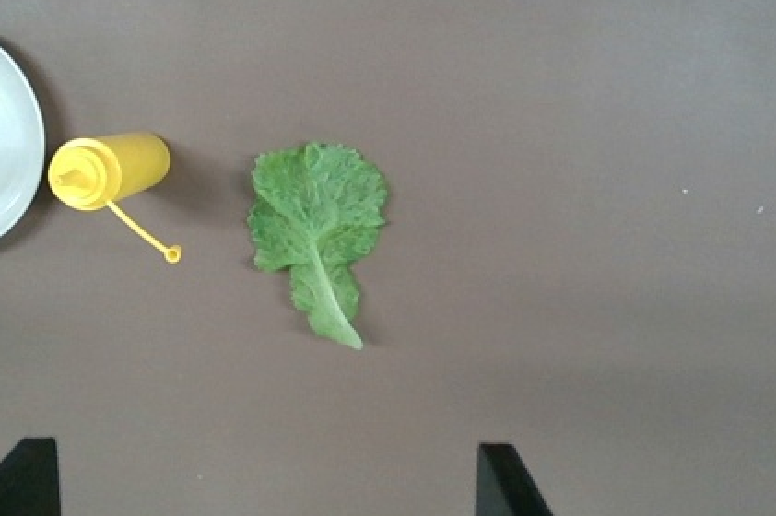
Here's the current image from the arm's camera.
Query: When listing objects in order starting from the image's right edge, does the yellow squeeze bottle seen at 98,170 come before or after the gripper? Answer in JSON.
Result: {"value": "after"}
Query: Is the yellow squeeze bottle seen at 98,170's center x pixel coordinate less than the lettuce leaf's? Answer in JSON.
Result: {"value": "yes"}
